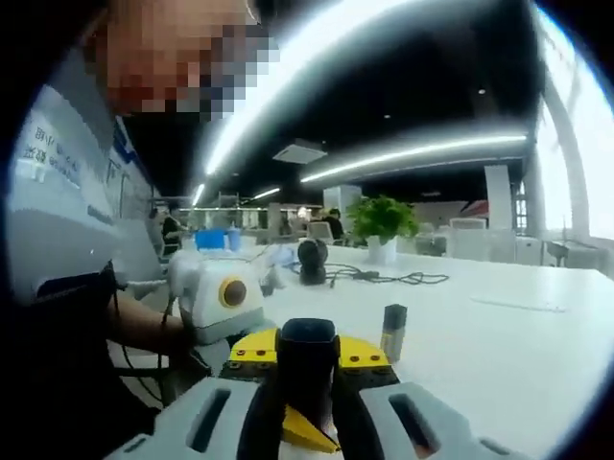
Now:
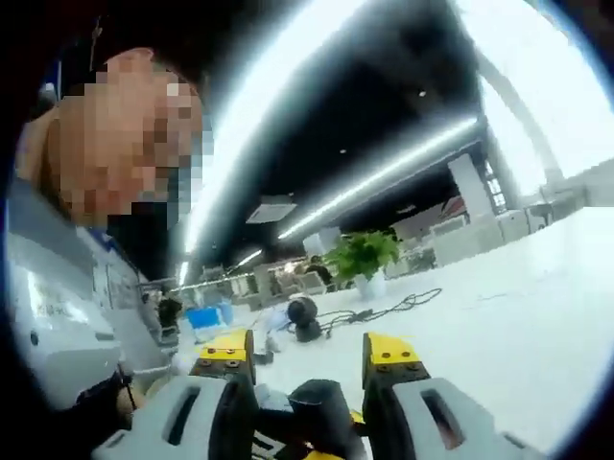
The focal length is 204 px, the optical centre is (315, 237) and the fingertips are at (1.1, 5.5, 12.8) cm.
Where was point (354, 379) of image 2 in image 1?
[350, 330]
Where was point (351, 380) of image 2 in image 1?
[346, 331]
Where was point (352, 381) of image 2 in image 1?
[348, 332]
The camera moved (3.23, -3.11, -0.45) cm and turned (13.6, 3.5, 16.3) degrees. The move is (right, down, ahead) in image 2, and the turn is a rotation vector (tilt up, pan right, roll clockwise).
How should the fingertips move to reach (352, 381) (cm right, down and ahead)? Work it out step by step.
Match in image 1: (348, 332)
Lens distortion: large, but it mostly cancels out here
Without the rotation = (348, 332) rotated by (-13.6, -3.5, -16.3) degrees = (376, 383)
Parallax in x = 376 - 352 = 24 px
Pixels from centre = 376 - 315 = 61 px
Depth = (focal length · move right - pixels from centre · move ahead) / parallax = (204 · 3.23 - 61 · (-0.45)) / 24 = (658.92 - (-27.45)) / 24 = 686.37 / 24 = 28.6 cm
Right of the camera ≈ 6.4 cm
Down from the camera ≈ 25.4 cm
Offset = (right, down, depth) - fingertips = (6.4, 25.4, 28.6) - (1.1, 5.5, 12.8) = (5.3, 19.9, 15.8) cm
Would the fingertips close on that exact spot? no
